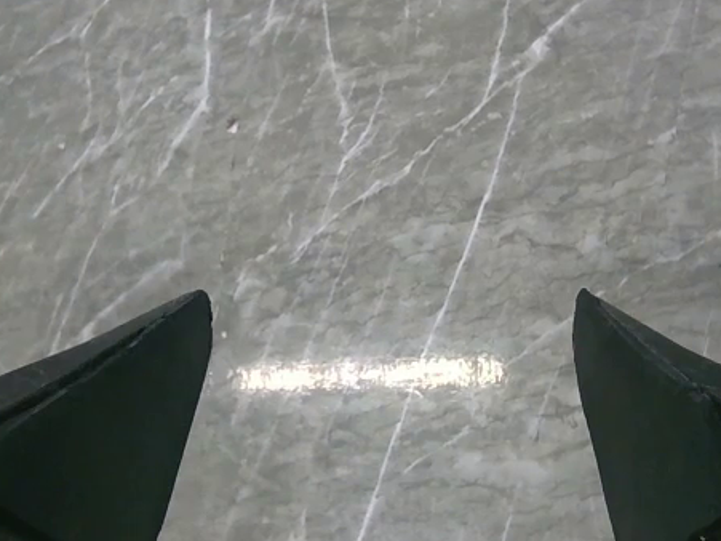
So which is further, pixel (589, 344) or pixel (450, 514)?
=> Pixel (450, 514)
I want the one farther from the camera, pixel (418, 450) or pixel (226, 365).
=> Pixel (226, 365)
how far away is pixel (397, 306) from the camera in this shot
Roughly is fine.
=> 389 mm
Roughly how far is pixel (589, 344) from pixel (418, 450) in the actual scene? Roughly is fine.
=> 245 mm
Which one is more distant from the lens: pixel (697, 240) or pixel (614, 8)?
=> Pixel (614, 8)
